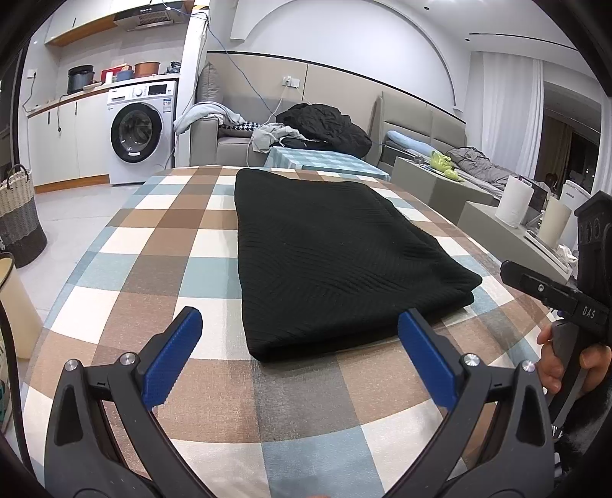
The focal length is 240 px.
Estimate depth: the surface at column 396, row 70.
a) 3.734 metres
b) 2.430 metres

b

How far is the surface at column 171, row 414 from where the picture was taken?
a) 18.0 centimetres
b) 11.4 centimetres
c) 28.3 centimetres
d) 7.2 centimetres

b

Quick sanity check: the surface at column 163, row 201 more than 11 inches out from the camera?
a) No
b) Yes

b

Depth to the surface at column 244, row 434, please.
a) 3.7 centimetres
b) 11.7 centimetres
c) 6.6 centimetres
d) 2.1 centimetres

b

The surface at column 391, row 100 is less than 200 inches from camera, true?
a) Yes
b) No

a

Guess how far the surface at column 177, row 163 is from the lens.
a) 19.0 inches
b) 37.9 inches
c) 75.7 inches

c

